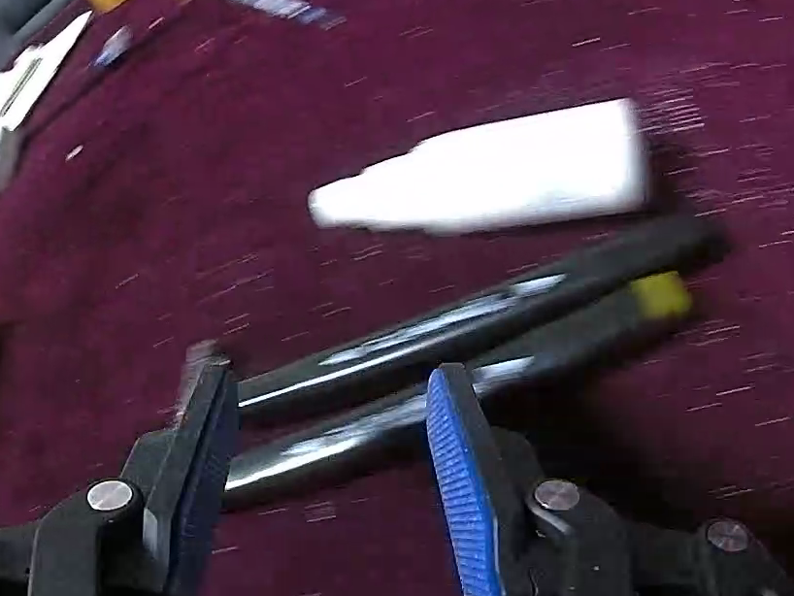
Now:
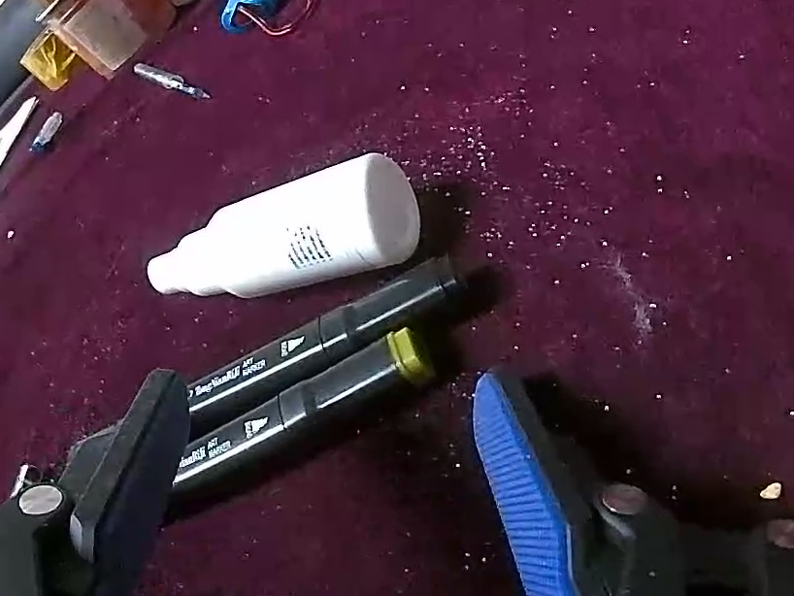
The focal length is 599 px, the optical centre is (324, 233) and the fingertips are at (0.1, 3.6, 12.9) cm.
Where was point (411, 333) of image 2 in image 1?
[669, 279]
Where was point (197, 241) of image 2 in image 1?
[388, 171]
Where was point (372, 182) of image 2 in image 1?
[635, 128]
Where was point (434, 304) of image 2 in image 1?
[684, 253]
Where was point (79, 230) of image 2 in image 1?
[179, 154]
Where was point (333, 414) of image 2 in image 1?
[595, 355]
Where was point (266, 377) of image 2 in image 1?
[514, 316]
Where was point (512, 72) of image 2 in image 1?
[707, 43]
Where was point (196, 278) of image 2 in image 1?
[386, 210]
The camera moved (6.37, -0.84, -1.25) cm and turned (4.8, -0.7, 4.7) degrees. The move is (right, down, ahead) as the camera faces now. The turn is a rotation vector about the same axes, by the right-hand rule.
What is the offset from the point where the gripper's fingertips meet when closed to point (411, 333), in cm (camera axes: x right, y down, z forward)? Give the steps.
Same point in image 1: (669, 279)
Lens distortion: too large to triangulate
Estimated depth: about 13.4 cm
Right of the camera = (x - centre x) * depth / focal length = (411 - 324) * 13.4 / 599 = 1.9 cm
Down from the camera = (y - centre y) * depth / focal length = (333 - 233) * 13.4 / 599 = 2.2 cm
From the fingertips = (right, down, depth) - fingertips = (1.9, 2.2, 13.4) - (0.1, 3.6, 12.9) = (1.8, -1.4, 0.5) cm
Between the fingers? maybe
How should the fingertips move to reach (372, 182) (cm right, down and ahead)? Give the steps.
Same point in image 1: (635, 128)
Lens distortion: too large to triangulate
Estimated depth: about 14.6 cm
Right of the camera = (x - centre x) * depth / focal length = (372 - 324) * 14.6 / 599 = 1.2 cm
Down from the camera = (y - centre y) * depth / focal length = (182 - 233) * 14.6 / 599 = -1.2 cm
From the fingertips = (right, down, depth) - fingertips = (1.2, -1.2, 14.6) - (0.1, 3.6, 12.9) = (1.1, -4.8, 1.7) cm
Between the fingers? no
